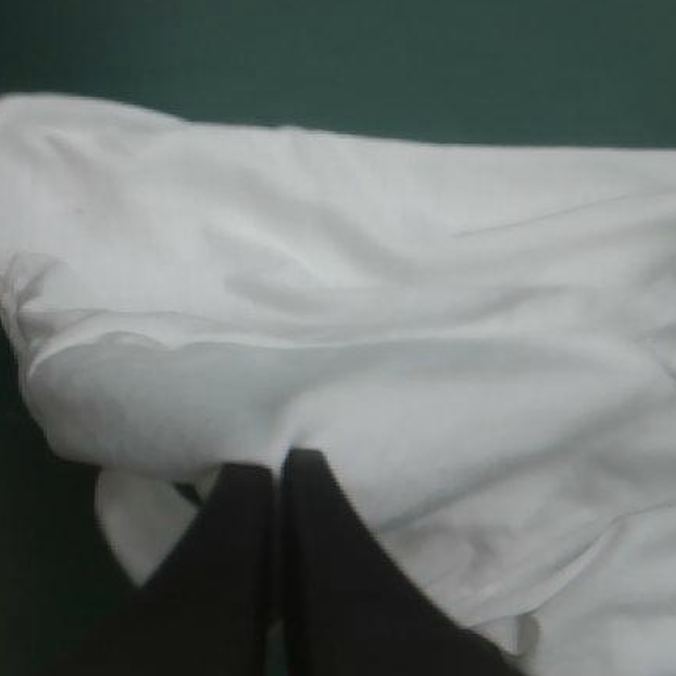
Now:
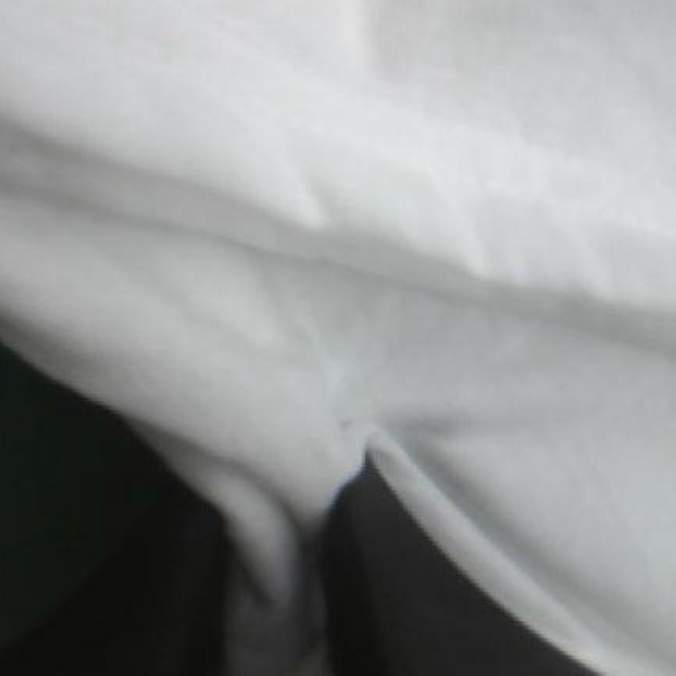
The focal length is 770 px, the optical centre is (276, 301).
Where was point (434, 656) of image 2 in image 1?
on the gripper
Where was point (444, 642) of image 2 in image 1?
on the gripper
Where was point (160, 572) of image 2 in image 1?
on the gripper
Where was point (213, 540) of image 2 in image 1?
on the gripper
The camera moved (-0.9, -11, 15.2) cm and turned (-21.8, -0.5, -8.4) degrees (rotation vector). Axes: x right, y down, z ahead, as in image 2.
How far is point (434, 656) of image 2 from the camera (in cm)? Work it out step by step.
Match in image 1: it moves with the camera, so can't triangulate
Depth by eye ~ 6.7 cm
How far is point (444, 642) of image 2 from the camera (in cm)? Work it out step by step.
Match in image 1: it moves with the camera, so can't triangulate
Depth by eye ~ 6.9 cm
